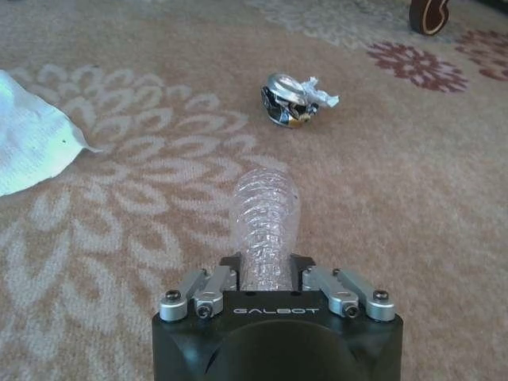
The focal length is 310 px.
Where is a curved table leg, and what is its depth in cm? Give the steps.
Location: (429, 15)
Edge pixels: (409, 17), (448, 17)
Apparent size = 448 - 409 = 39 px
Real size ≈ 9.6 cm
Distance from the camera = focal length * real size / apparent size = 310 * 9.6 / 39 = 76.3 cm
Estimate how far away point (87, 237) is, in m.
0.254
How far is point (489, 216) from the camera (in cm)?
34.9
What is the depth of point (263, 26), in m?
0.637
